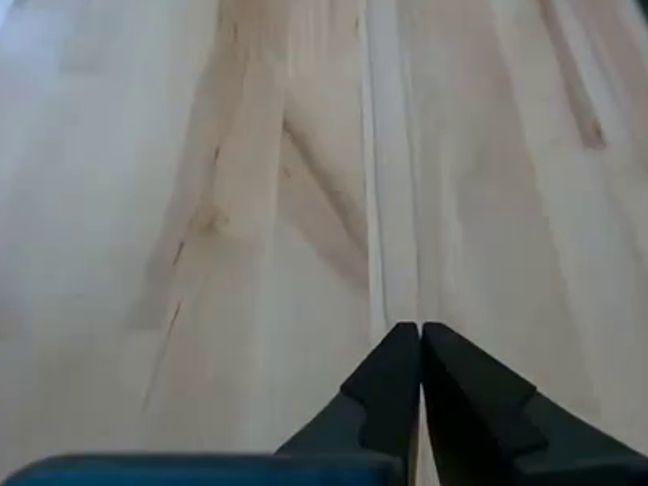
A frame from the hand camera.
[request] What is the depth value of the spot at (46, 20) (centimetres)?
[reply] 38.0 centimeters.
[request] Need depth of the spot at (610, 388) from the camera. Give it in centimetres.
[reply] 22.0 centimeters.
[request] checking depth order, the spot at (7, 412) or the spot at (380, 217) nearer the camera?
[reply] The spot at (7, 412).
[request] In the actual world, the spot at (46, 20) is how far from the spot at (7, 412) (centimetres)?
[reply] 27.8 centimeters.
[request] Would the spot at (469, 288) be more than 10 centimeters from the camera in this shot?
[reply] Yes.
